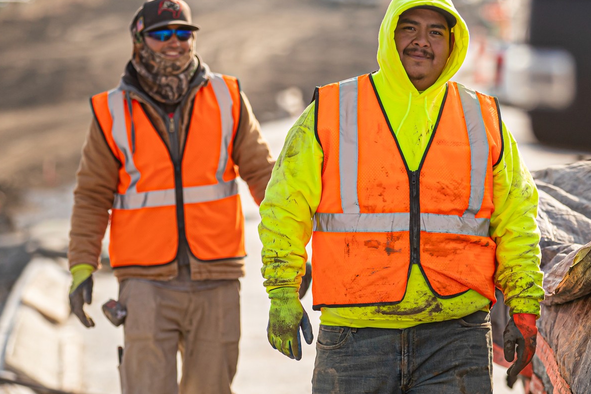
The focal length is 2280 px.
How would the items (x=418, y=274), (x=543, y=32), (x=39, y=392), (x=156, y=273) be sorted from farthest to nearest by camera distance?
(x=39, y=392) > (x=156, y=273) > (x=418, y=274) > (x=543, y=32)

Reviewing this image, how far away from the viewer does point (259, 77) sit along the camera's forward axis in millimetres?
44805

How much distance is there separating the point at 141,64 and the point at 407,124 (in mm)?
2762

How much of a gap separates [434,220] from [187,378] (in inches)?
117

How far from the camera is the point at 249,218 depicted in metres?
23.0

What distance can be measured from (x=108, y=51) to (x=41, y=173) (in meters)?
18.6

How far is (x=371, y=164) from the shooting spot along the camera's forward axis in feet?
23.5

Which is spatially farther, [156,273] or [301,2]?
[301,2]

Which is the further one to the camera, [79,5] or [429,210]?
[79,5]

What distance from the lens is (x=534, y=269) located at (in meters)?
7.40

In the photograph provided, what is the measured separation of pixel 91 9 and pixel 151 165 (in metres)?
54.2

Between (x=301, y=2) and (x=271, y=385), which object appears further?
(x=301, y=2)

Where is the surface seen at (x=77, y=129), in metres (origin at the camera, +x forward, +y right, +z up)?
(37.86, -3.62, 1.12)

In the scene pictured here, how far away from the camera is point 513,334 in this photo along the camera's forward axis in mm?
7358

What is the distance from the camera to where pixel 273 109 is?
39.5 m

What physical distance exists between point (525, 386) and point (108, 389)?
5.78m

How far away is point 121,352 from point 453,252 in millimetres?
2969

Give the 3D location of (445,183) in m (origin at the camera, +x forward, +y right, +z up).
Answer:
(7.21, 0.48, 0.04)

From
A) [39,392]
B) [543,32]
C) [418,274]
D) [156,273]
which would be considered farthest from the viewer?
[39,392]

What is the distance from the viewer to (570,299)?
8279 millimetres

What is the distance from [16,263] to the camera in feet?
74.0

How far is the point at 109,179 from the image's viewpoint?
9.73 m

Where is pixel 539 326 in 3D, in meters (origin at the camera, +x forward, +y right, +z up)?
(8.84, 0.95, -0.50)
